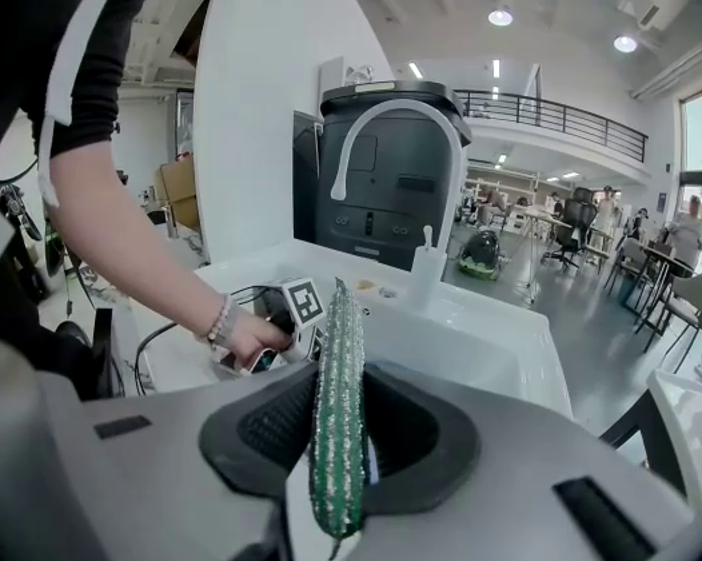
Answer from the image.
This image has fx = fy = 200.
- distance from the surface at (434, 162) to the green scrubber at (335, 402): 698 mm
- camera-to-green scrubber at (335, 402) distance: 81 mm
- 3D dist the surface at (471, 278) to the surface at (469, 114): 5145 mm
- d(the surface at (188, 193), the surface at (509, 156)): 6649 mm
